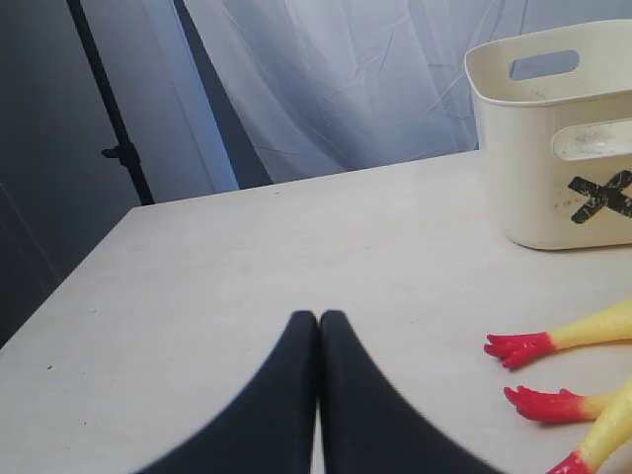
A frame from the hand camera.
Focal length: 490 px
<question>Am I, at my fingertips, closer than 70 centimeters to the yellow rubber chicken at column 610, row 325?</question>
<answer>Yes.</answer>
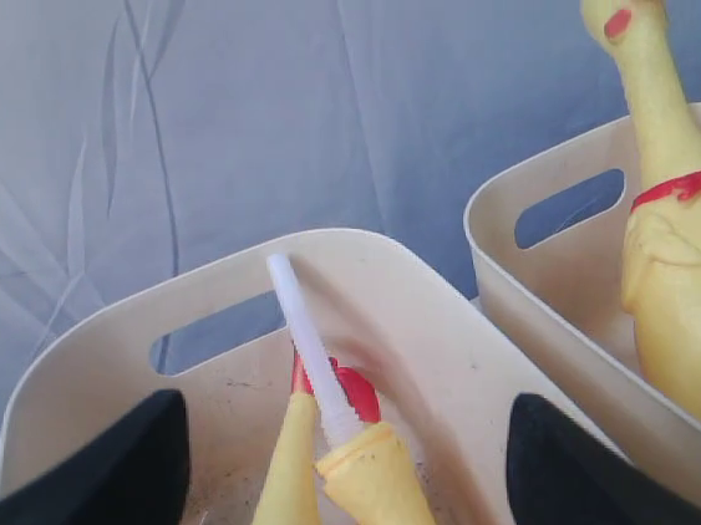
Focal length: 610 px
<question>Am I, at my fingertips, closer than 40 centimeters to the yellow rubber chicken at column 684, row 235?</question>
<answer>Yes.</answer>
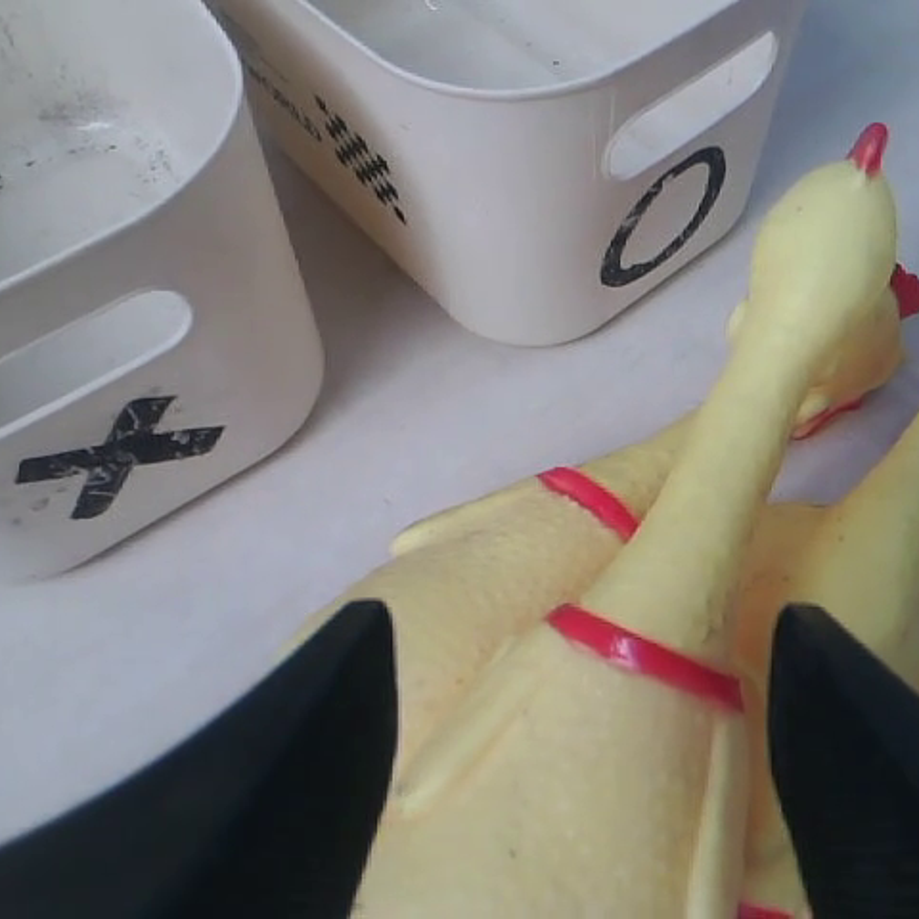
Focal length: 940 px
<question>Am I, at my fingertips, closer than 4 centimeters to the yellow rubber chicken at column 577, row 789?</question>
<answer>No.</answer>
